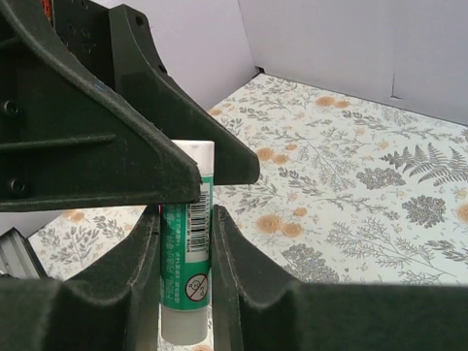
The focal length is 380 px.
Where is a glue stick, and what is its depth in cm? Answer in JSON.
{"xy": [184, 222], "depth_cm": 12.5}
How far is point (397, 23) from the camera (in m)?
0.676
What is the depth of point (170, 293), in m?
0.071
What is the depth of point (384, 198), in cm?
59.6
